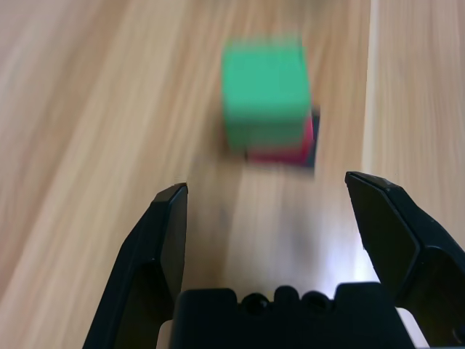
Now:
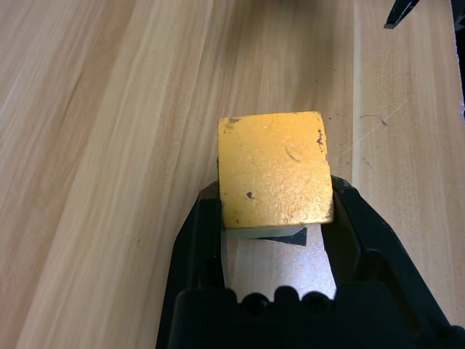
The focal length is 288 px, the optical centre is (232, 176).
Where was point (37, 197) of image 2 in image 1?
[49, 126]
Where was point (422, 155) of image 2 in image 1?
[443, 95]
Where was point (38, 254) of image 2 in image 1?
[46, 178]
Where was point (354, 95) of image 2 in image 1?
[372, 36]
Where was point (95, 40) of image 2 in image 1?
out of view
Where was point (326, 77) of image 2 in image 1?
[343, 19]
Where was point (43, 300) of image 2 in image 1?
[49, 220]
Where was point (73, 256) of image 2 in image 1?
[80, 181]
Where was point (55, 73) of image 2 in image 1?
[73, 15]
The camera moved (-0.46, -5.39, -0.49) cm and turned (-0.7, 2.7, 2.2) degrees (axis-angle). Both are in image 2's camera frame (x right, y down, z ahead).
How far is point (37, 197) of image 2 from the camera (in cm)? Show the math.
Match in image 1: (49, 126)
Lens distortion: small
With the camera's turn undone = (49, 126) rotated by (0.7, -2.7, -2.2) degrees = (27, 128)
Parallax in y = 128 - 197 = -69 px
Pixels from centre = 128 - 176 = -48 px
Depth = (focal length * move down - pixels from centre * move ahead) / parallax = (288 * (-5.39) - (-48) * (-0.49)) / (-69) = (-1552.32 - 23.52) / (-69) = -1575.84 / (-69) = 22.8 cm
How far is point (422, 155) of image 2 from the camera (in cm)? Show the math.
Match in image 1: (443, 95)
Lens distortion: small
With the camera's turn undone = (443, 95) rotated by (0.7, -2.7, -2.2) degrees = (420, 86)
Parallax in y = 86 - 155 = -69 px
Pixels from centre = 86 - 176 = -90 px
Depth = (focal length * move down - pixels from centre * move ahead) / parallax = (288 * (-5.39) - (-90) * (-0.49)) / (-69) = (-1552.32 - 44.1) / (-69) = -1596.42 / (-69) = 23.1 cm
